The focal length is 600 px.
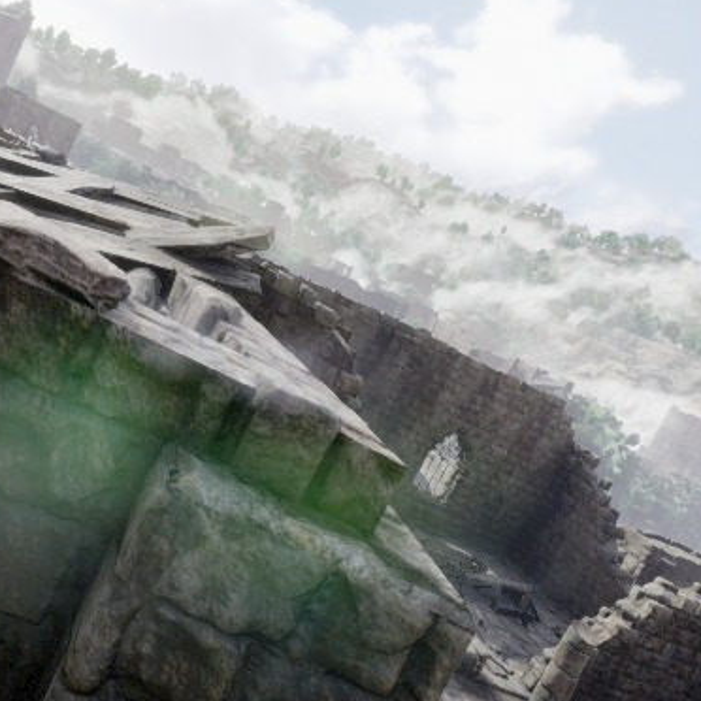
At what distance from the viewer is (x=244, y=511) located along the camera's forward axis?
6.71 ft

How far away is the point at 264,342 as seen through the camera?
3922 millimetres

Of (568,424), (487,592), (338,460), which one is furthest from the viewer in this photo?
(568,424)

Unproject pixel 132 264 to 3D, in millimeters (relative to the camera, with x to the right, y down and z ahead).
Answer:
(-2343, -918, 6132)

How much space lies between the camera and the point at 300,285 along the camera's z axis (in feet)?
40.6

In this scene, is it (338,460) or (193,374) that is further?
(338,460)

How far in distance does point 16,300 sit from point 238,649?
1396 millimetres

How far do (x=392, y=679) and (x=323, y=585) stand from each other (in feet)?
1.53

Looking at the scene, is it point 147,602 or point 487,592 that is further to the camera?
point 487,592

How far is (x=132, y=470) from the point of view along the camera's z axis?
2.20 meters

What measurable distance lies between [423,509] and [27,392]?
83.5 ft

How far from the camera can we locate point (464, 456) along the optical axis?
26.5 metres

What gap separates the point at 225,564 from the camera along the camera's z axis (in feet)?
6.69

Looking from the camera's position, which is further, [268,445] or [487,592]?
[487,592]

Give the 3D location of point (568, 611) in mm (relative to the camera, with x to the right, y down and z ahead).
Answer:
(7756, 9483, 25440)

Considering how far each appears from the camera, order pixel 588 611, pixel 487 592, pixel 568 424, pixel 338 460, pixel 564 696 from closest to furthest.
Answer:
1. pixel 338 460
2. pixel 564 696
3. pixel 487 592
4. pixel 588 611
5. pixel 568 424

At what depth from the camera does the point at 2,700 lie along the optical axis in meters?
2.26

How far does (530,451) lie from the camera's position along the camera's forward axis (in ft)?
89.7

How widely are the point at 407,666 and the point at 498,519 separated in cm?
2657

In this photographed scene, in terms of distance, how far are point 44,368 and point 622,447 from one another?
78.2 metres

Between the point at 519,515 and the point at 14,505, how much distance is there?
2778 centimetres

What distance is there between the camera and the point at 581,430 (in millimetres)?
72925

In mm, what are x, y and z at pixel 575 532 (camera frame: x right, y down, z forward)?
(8501, 6911, 26498)
